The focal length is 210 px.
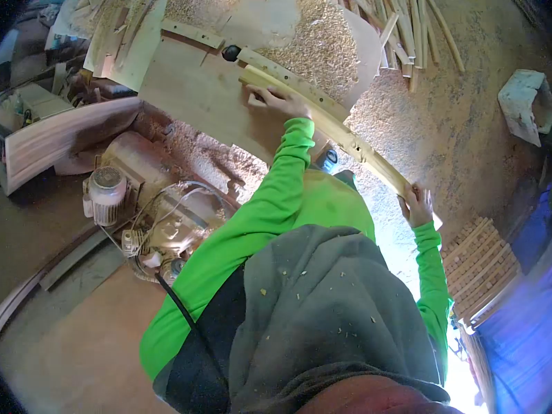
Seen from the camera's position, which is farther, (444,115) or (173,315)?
(444,115)

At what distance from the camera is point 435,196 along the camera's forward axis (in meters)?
1.263

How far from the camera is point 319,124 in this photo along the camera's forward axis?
423mm

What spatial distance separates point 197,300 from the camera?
195 mm

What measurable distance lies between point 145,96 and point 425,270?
88.8 cm

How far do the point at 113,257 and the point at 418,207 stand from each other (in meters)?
1.284

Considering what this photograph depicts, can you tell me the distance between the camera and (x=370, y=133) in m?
1.163

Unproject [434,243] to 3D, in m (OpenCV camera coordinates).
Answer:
(0.400, 0.091, 0.421)

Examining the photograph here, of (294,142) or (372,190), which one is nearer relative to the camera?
(294,142)

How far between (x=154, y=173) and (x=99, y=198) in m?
0.316

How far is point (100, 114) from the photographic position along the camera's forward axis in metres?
0.876

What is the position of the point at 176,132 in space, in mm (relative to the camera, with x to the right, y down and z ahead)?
(-713, -535, 1333)

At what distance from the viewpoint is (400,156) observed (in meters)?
1.189

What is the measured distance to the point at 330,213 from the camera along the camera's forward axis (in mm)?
415

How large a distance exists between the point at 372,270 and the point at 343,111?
369 millimetres

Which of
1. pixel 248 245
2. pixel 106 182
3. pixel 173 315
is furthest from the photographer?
pixel 106 182

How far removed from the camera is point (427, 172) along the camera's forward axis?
1.196 meters

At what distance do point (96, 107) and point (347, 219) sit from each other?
1455 mm

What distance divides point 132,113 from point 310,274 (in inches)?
63.83

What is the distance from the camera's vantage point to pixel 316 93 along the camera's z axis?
1.378 ft

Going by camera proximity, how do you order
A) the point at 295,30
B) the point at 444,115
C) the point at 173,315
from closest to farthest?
the point at 173,315 < the point at 295,30 < the point at 444,115

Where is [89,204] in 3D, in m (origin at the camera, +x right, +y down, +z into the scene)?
(-0.876, -0.015, 0.705)
